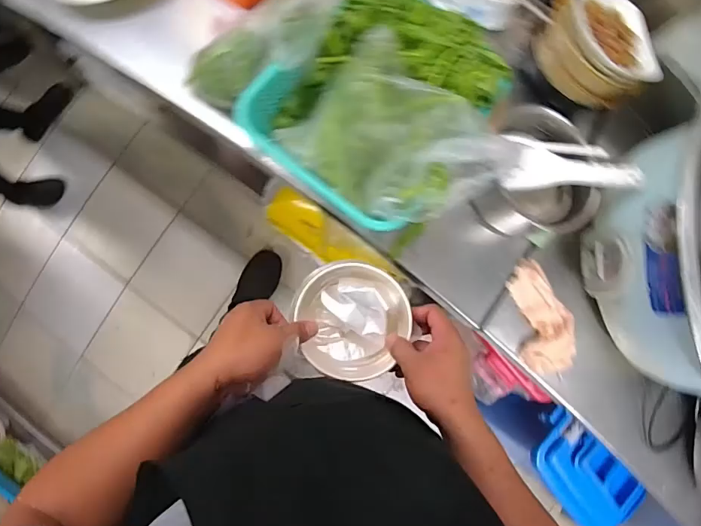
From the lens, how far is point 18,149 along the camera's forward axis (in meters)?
1.298

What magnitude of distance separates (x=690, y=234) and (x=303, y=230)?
878 millimetres

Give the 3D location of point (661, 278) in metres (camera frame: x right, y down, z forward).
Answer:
(0.420, 0.007, 0.522)

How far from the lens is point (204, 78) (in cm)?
58.8

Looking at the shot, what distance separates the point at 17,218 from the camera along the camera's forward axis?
134.1 cm

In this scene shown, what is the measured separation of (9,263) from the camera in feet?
4.289

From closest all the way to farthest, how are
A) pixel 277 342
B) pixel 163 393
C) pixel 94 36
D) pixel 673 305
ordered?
pixel 163 393, pixel 277 342, pixel 673 305, pixel 94 36

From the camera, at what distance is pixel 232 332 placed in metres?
0.456

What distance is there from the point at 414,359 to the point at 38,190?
1517 mm

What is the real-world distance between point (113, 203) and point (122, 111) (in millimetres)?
329

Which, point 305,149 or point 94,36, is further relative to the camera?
point 94,36

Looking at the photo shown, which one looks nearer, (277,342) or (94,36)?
(277,342)

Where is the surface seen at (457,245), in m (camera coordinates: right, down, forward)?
(0.167, -0.029, 0.713)

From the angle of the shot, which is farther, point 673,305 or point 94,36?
point 94,36

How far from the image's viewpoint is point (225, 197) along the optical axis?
1.458 metres

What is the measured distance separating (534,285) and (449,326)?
0.230m

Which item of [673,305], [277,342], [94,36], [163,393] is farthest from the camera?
[94,36]

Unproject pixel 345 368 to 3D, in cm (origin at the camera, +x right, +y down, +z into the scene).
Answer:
(-0.6, 12.7, 55.1)

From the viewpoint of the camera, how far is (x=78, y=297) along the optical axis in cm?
135.8

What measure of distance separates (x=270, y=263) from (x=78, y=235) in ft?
2.279

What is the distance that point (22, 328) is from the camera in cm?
131.3

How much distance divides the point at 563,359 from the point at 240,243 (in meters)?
1.056

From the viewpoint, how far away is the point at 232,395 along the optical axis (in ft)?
1.536
